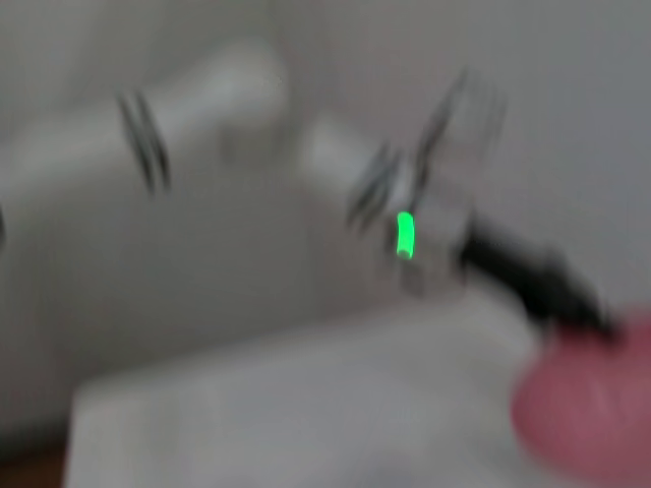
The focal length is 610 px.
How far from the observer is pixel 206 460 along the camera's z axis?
0.62m

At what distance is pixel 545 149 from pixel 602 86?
9.5cm

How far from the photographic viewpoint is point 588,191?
0.62 meters

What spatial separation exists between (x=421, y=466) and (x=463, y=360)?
18.7cm

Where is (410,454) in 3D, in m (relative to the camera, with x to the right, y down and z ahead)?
(0.073, 0.197, 0.582)

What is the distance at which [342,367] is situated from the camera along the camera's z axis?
2.416 ft

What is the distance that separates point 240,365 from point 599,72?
20.35 inches

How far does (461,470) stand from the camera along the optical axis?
0.55 meters

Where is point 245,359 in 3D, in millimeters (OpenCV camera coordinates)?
(-110, 145, 784)

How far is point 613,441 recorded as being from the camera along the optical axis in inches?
15.20

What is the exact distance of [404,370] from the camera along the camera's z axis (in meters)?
0.72

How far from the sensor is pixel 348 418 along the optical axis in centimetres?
64.6

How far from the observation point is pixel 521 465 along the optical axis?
1.798 feet

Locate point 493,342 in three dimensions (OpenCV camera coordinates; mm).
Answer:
(196, 118, 753)

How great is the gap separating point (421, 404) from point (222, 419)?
0.712ft

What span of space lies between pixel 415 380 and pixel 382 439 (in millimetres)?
104

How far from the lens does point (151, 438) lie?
0.66 m

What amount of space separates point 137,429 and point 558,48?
59.3cm
